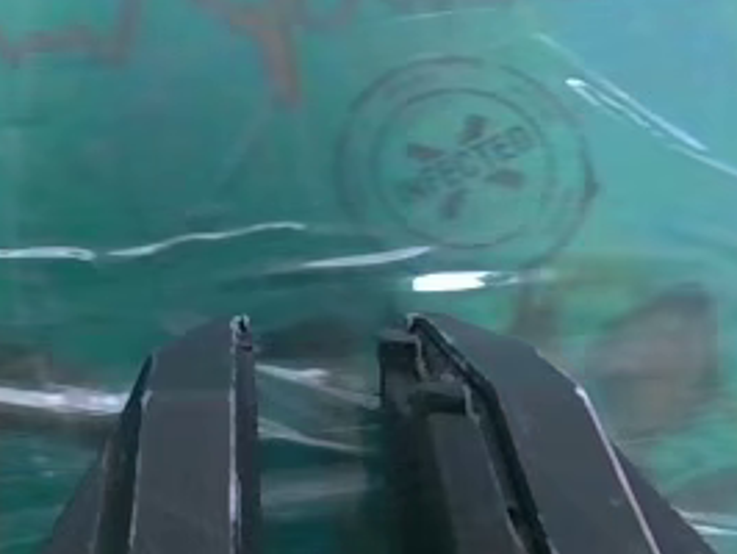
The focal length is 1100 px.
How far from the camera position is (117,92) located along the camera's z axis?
113 millimetres

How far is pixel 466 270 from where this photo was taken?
0.11 metres

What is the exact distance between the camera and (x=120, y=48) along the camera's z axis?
0.12 meters

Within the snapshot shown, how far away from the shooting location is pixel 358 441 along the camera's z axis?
103 millimetres

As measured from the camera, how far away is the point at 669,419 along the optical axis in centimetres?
11.1

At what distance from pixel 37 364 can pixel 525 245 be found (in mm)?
50

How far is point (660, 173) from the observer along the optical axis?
11.9 cm

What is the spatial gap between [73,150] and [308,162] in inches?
0.97

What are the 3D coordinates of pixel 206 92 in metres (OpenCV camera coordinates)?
(-0.017, -0.020, 0.115)

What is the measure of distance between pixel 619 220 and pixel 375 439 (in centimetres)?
3.5

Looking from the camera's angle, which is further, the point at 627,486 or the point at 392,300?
the point at 392,300

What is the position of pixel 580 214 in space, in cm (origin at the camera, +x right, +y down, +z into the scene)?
(2.1, -0.7, 11.6)

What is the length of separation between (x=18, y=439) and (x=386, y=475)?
3.4 cm

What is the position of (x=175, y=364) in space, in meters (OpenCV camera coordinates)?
(-0.014, 0.006, 0.081)

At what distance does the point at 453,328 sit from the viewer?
91mm

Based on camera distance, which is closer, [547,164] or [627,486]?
[627,486]

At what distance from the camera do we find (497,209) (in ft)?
0.38

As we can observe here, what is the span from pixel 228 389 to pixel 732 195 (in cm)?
6.4

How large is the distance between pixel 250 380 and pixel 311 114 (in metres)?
0.04

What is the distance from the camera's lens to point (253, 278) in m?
0.11
